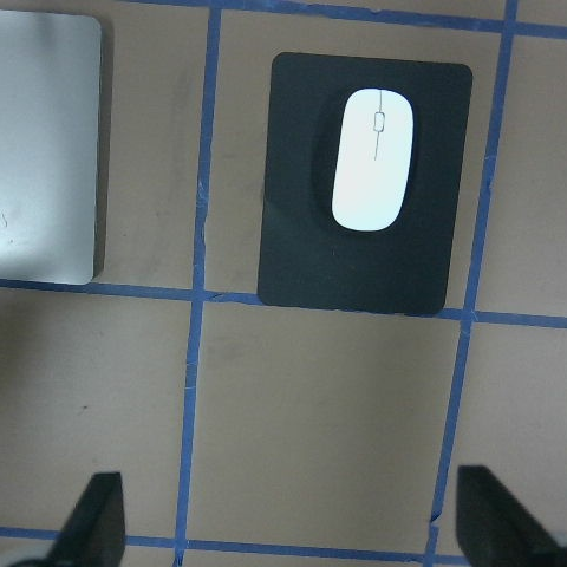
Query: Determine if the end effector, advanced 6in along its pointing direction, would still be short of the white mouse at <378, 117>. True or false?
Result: True.
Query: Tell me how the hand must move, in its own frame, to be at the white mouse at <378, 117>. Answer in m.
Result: Right: 0.092m; up: 0.164m; forward: 0.289m.
